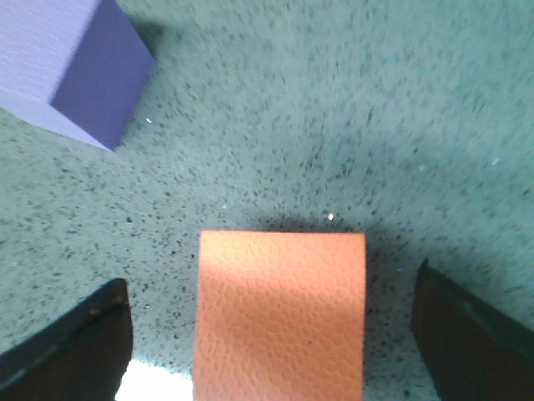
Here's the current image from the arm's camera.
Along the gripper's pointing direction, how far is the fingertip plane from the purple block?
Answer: Looks like 90 millimeters.
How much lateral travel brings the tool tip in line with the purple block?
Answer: Looks like 85 millimeters to the left.
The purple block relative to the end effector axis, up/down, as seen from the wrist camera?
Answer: Shift 59 millimeters up to line up.
